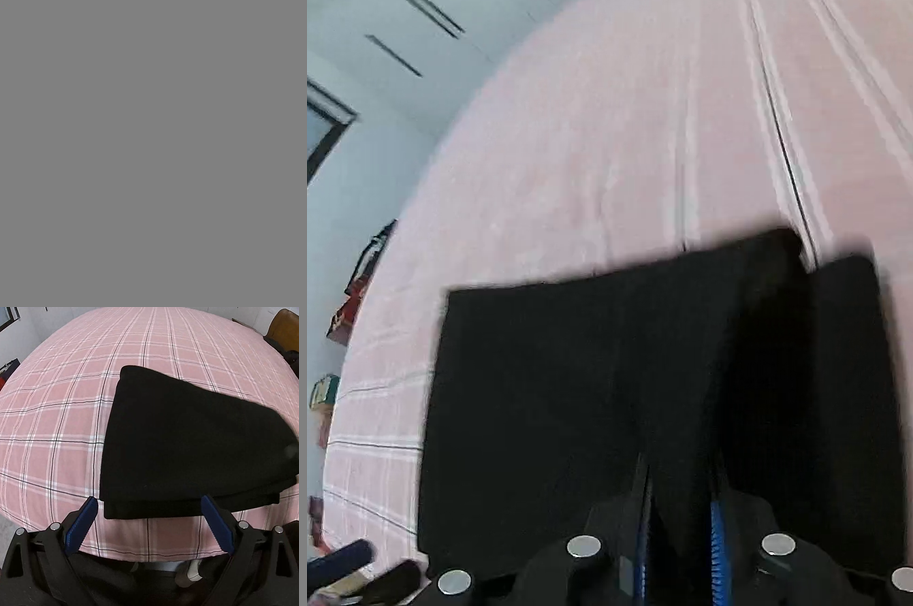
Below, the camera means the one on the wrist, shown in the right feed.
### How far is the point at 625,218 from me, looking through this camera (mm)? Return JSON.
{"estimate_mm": 342}

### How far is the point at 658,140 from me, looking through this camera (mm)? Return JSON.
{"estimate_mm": 372}

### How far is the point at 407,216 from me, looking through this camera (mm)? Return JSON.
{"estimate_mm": 906}

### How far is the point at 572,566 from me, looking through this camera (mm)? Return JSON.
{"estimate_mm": 69}

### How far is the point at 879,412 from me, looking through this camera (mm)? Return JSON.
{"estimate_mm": 150}

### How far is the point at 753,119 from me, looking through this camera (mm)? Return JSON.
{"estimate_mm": 308}

